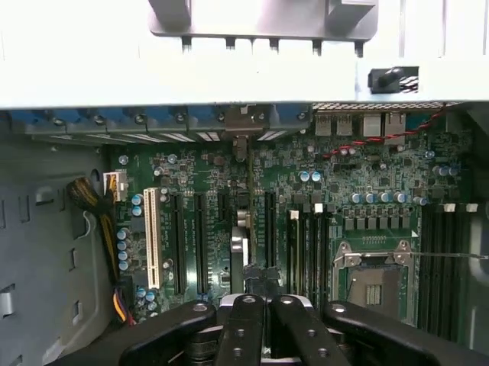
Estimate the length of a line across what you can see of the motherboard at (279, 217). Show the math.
Actual span ≈ 27.4 cm
Edge pixels: (117, 215), (421, 219)
Span in pixels = √((421 - 117)² + (219 - 215)²) = 304 px
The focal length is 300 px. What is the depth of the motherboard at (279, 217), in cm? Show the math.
Depth = focal length × actual span / span in pixels = 300 × 27.4 / 304 = 27.0 cm
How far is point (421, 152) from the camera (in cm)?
26.9
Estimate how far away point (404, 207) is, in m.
0.271
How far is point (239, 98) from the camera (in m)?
0.111
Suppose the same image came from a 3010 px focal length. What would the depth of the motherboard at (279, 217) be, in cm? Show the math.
Depth = focal length × actual span / span in pixels = 3010 × 27.4 / 304 = 271.3 cm
